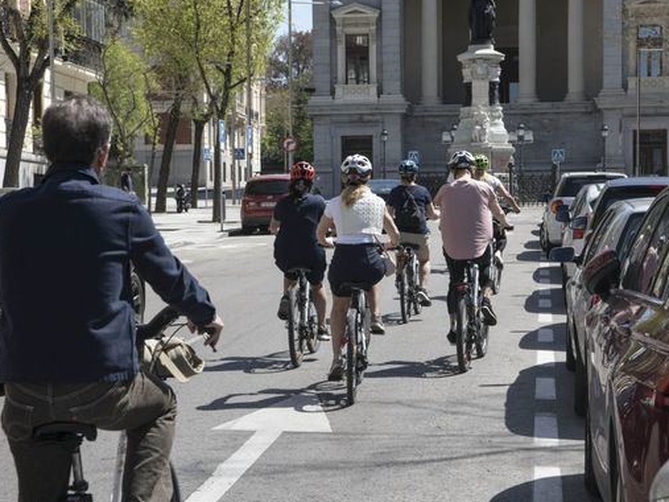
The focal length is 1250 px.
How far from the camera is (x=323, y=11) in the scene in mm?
73079

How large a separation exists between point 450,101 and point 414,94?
132 inches

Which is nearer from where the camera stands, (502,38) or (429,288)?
(429,288)

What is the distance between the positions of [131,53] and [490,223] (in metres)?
47.3

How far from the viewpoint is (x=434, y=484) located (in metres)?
6.78

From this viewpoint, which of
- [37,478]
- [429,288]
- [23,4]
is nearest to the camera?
[37,478]

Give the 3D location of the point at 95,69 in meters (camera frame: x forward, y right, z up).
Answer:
(52.02, -9.90, 7.53)

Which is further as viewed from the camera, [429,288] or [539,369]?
[429,288]

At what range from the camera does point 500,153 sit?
5284cm

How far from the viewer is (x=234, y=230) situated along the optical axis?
3904 cm

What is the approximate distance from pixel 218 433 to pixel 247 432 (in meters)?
0.19

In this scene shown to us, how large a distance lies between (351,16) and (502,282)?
5440 centimetres

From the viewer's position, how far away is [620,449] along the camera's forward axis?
14.6 feet

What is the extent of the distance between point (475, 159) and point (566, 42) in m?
64.2

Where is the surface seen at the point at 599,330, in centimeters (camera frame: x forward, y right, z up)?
(598, 127, -38)

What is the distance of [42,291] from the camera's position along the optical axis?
385 centimetres

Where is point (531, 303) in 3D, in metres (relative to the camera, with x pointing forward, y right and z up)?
(16.88, 2.65, -0.70)

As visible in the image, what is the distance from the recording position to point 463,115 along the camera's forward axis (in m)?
53.0

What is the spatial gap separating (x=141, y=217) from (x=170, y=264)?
20cm

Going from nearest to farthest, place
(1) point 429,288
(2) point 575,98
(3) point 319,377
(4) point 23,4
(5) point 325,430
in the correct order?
(5) point 325,430
(3) point 319,377
(1) point 429,288
(4) point 23,4
(2) point 575,98

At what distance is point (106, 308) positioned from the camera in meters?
3.86

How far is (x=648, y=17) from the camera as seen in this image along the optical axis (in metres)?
69.3

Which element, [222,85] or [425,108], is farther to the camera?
[425,108]
